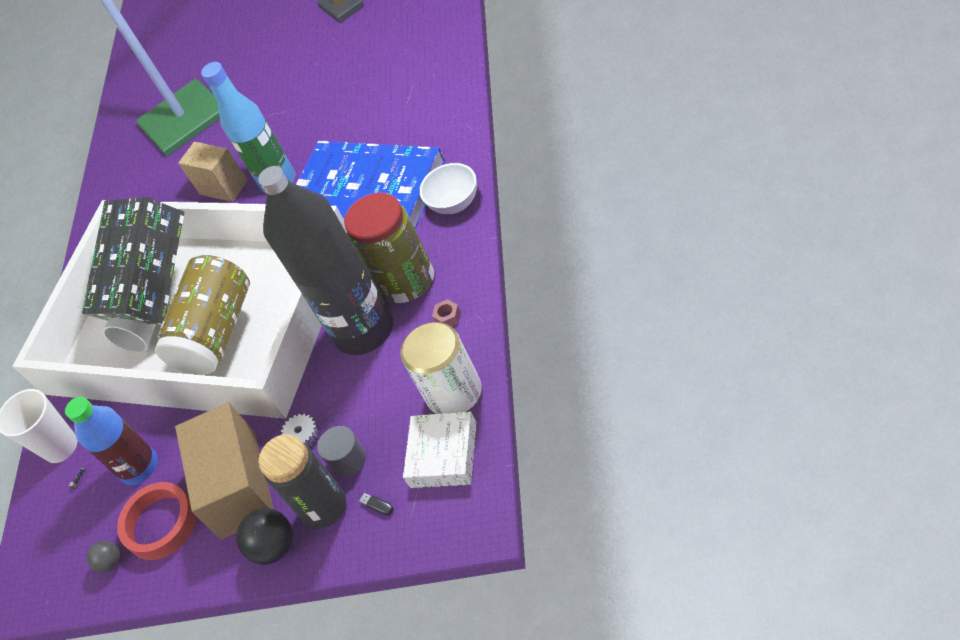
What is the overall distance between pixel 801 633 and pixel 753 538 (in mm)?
202

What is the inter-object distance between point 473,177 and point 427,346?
0.348 meters

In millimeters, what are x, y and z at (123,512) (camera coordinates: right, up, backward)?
(-453, -245, -1459)

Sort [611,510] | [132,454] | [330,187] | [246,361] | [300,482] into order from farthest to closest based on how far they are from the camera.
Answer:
[611,510], [330,187], [246,361], [132,454], [300,482]

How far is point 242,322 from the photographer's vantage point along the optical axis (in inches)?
63.86

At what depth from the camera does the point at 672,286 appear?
2.584 meters

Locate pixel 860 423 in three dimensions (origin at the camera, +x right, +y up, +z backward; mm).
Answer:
(754, -205, -2273)

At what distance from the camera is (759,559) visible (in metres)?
2.168

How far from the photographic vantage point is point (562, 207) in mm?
2807

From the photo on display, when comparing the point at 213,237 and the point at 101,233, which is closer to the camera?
the point at 101,233

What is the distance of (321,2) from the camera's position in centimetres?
199.1

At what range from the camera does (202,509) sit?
1.366m

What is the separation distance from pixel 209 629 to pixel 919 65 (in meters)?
2.089

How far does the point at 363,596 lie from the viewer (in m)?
2.342

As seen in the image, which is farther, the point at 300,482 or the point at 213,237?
the point at 213,237

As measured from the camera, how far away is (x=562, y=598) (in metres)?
2.226

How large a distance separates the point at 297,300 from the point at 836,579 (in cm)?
118.4
